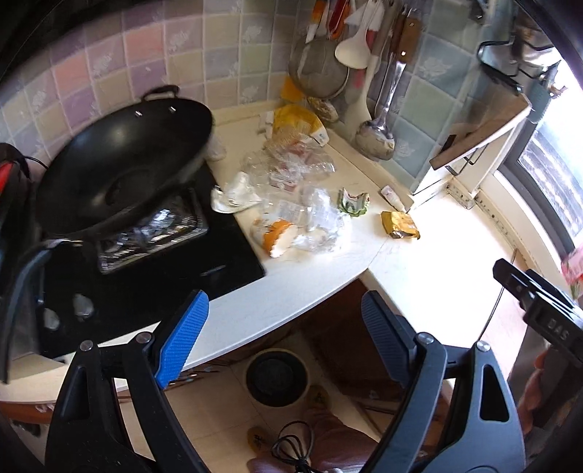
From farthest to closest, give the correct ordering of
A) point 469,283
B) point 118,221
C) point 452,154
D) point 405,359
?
1. point 469,283
2. point 452,154
3. point 118,221
4. point 405,359

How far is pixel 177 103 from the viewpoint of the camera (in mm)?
387

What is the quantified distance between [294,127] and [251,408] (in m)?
1.103

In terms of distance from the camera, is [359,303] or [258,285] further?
[359,303]

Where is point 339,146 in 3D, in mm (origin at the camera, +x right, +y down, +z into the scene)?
(152, -245, 606)

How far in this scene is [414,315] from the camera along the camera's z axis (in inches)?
13.63

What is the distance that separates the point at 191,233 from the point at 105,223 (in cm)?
18.8

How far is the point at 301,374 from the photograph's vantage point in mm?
749

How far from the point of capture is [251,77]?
598 millimetres

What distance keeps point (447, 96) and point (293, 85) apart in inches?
16.06

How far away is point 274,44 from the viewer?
532 mm

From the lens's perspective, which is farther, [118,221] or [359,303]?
[359,303]

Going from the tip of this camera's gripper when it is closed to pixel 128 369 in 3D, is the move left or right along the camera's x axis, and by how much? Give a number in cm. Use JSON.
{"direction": "left", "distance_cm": 5.4}

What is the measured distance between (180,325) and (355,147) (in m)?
0.582

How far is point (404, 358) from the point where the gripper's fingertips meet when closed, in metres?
0.080

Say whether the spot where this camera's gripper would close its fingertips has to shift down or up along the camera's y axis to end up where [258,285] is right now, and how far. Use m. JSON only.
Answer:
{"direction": "down", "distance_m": 0.052}

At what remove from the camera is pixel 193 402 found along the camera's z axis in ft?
2.379

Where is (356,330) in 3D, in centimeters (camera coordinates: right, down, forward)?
(17.8, 25.4, 51.3)

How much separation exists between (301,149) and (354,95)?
18.9cm

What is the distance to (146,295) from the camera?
0.305 m

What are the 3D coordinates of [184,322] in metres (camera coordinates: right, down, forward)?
(-0.044, 0.040, 0.084)

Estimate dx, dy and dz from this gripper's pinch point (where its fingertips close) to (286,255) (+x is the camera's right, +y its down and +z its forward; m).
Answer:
(0.000, 0.009, 0.262)

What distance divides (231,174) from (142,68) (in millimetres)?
426

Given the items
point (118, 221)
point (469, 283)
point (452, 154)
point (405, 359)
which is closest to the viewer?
point (405, 359)

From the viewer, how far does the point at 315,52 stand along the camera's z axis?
17.17 inches

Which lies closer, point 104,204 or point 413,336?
point 413,336

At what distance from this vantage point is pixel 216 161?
52.9cm
